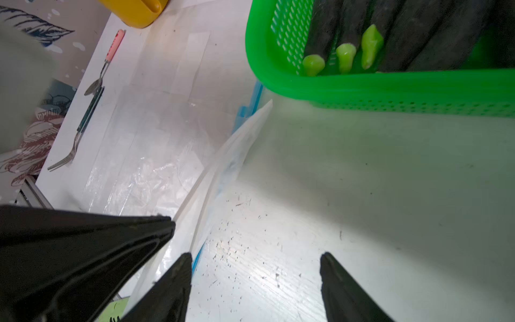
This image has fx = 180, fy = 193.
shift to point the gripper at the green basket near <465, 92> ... 11 centimetres right / 7 centimetres up
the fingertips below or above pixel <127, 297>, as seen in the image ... above
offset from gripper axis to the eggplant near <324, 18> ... 8 centimetres right / 13 centimetres up
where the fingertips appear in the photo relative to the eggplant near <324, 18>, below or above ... below
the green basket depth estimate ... 9 centimetres
